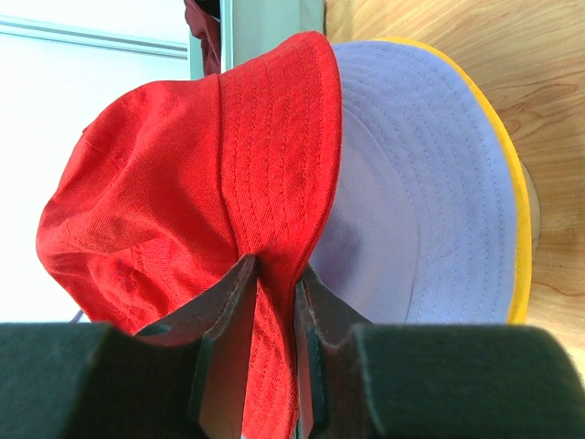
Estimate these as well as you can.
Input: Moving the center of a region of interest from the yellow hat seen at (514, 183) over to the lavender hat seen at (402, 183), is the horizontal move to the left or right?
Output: Left.
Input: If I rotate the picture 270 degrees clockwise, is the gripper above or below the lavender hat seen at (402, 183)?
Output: Below.
